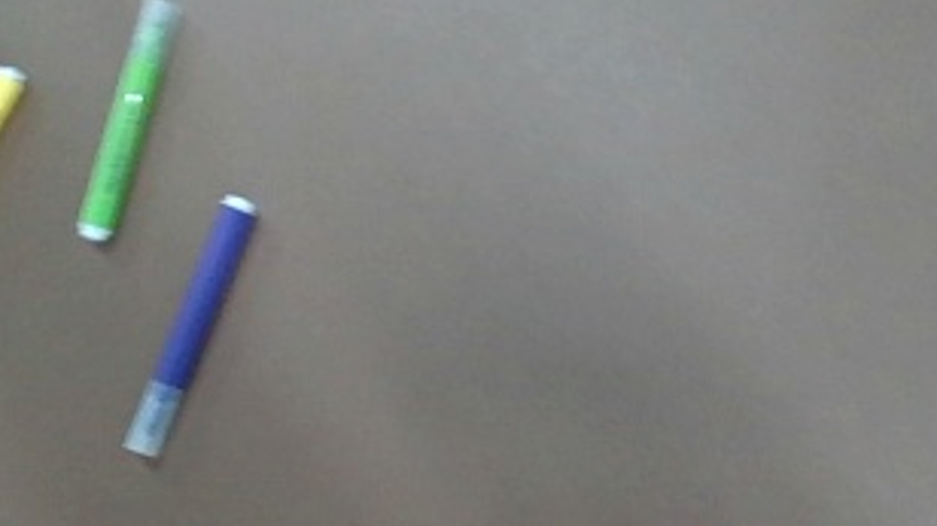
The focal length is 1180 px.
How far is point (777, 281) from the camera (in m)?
0.473
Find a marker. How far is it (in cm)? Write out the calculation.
Location: (232, 229)
Edges: (139, 455), (244, 199)
Apparent size = √((244 − 139)² + (455 − 199)²) = 277 px
Physical size ≈ 13.2 cm
Distance from the camera = focal length × physical size ÷ apparent size = 1180 × 13.2 ÷ 277 = 56.2 cm
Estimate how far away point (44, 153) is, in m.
0.635
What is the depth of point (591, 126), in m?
0.518
